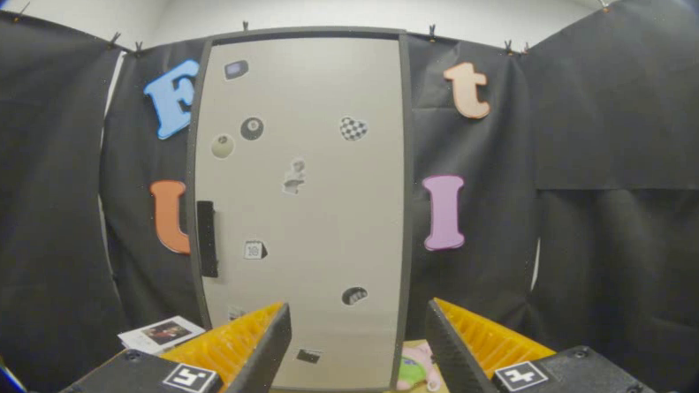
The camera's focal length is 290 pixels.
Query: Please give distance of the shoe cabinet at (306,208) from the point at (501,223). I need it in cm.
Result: 99.8
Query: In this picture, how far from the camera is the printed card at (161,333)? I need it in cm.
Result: 68.2
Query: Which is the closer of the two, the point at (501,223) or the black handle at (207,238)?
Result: black handle at (207,238)
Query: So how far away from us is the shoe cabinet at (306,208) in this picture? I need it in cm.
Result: 52.4
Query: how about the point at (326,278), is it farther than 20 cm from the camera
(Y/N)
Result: Y
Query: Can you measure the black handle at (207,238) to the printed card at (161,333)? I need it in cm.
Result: 54.6
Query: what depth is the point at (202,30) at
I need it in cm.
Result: 119.5
